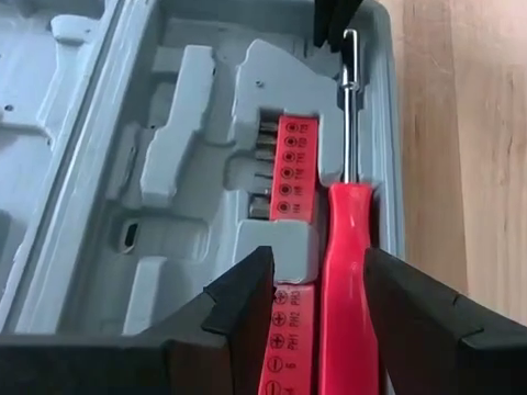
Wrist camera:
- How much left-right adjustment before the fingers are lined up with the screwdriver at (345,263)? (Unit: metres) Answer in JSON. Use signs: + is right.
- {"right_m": 0.010}
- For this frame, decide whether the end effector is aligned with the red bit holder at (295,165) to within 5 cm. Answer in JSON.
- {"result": true}
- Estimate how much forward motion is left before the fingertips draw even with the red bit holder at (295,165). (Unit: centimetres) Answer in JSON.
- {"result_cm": 4.2}
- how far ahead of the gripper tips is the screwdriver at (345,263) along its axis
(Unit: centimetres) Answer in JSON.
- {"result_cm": 1.1}
